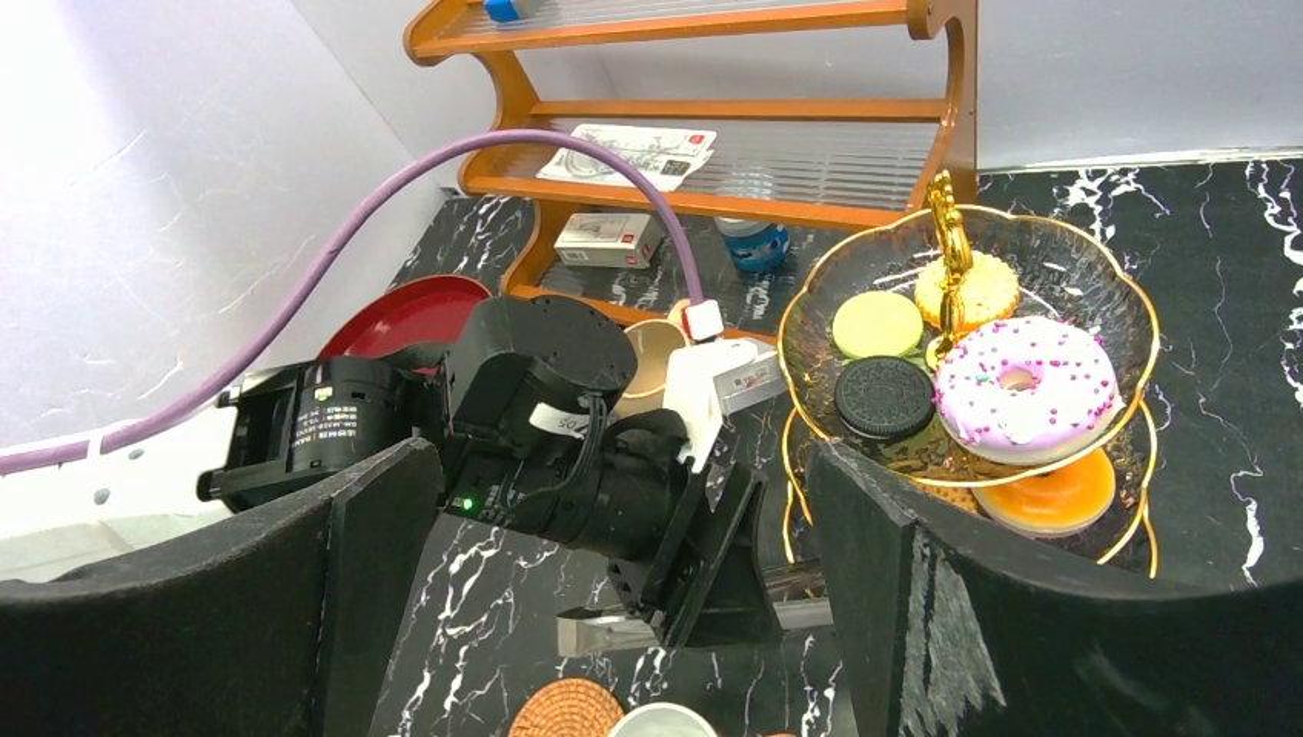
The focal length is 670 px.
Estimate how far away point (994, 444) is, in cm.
26.2
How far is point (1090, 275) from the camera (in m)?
0.298
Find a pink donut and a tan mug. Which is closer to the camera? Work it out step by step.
Pink donut: at (1028, 406), depth ~ 26.0 cm
Tan mug: at (658, 337), depth ~ 60.3 cm
Comparison: 26.0 < 60.3
Answer: pink donut
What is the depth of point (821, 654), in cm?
47.6
